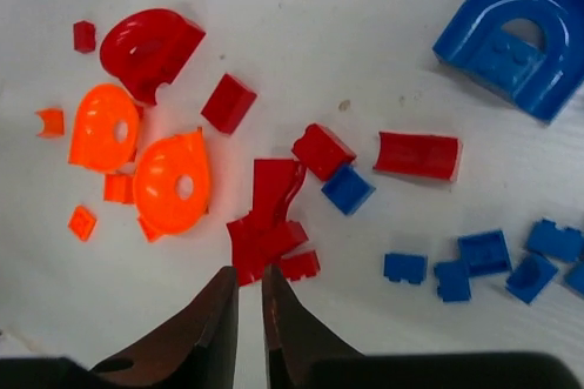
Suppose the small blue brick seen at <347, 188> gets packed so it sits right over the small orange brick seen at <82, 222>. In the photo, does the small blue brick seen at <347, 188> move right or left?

Left

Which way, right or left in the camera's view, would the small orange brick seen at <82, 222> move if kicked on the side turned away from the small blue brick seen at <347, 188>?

Right

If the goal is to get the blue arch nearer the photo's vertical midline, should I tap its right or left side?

Right

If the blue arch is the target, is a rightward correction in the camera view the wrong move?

No

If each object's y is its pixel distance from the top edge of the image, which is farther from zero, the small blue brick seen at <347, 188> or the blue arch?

The small blue brick

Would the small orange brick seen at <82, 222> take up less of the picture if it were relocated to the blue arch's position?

No

